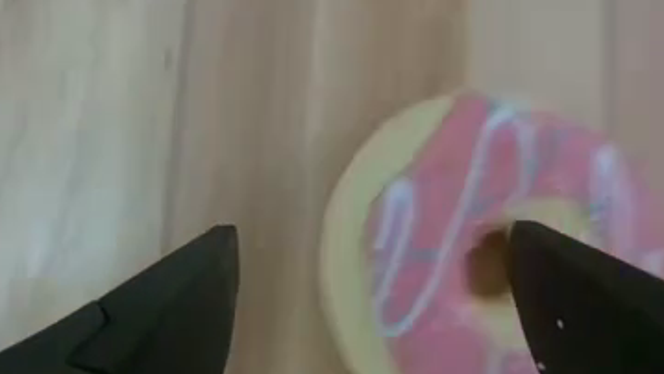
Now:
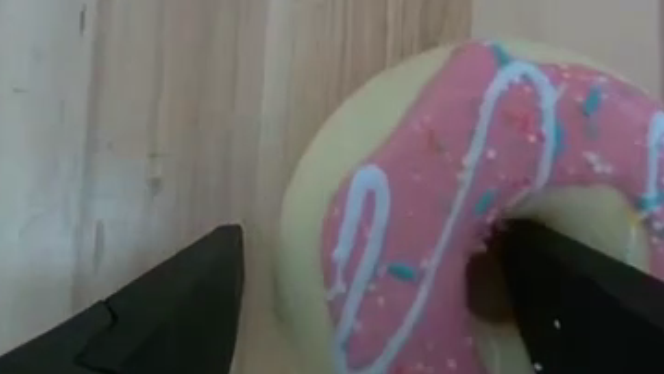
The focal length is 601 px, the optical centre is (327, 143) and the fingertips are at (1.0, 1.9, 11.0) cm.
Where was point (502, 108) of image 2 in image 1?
[492, 142]
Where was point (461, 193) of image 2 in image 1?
[464, 202]
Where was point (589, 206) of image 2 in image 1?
[552, 213]
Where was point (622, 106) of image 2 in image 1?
[575, 143]
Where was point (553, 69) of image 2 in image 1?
[528, 115]
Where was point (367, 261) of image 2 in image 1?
[398, 249]
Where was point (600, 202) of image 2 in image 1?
[560, 210]
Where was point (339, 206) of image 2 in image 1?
[378, 208]
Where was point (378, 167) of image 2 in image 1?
[406, 181]
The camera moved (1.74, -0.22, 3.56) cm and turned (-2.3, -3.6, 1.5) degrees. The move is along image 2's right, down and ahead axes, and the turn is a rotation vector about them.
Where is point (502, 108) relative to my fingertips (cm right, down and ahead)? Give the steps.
Same point in image 1: (492, 142)
Lens distortion: small
With the camera's turn undone = (492, 142) rotated by (2.3, 3.6, -1.5) degrees = (533, 113)
Disparity in x = 533 - 502 = 31 px
Pixels from centre = 533 - 327 = 206 px
Depth = (focal length * move right - pixels from centre * move ahead) / disparity = (601 * 1.74 - 206 * 3.56) / 31 = (1045.74 - 733.36) / 31 = 312.38 / 31 = 10.1 cm
Right of the camera = (x - centre x) * depth / focal length = (502 - 327) * 10.1 / 601 = 2.9 cm
Down from the camera = (y - centre y) * depth / focal length = (108 - 143) * 10.1 / 601 = -0.6 cm
Offset = (right, down, depth) - fingertips = (2.9, -0.6, 10.1) - (1.0, 1.9, 11.0) = (1.9, -2.5, -0.9) cm
Would closing now pinch that exact spot? no
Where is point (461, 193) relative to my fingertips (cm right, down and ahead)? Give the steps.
Same point in image 1: (464, 202)
Lens distortion: small
With the camera's turn undone = (464, 202) rotated by (2.3, 3.6, -1.5) degrees = (505, 174)
Disparity in x = 505 - 461 = 44 px
Pixels from centre = 505 - 327 = 178 px
Depth = (focal length * move right - pixels from centre * move ahead) / disparity = (601 * 1.74 - 178 * 3.56) / 44 = (1045.74 - 633.68) / 44 = 412.06 / 44 = 9.4 cm
Right of the camera = (x - centre x) * depth / focal length = (461 - 327) * 9.4 / 601 = 2.1 cm
Down from the camera = (y - centre y) * depth / focal length = (193 - 143) * 9.4 / 601 = 0.8 cm
Offset = (right, down, depth) - fingertips = (2.1, 0.8, 9.4) - (1.0, 1.9, 11.0) = (1.1, -1.1, -1.6) cm
Would closing now pinch that exact spot? maybe
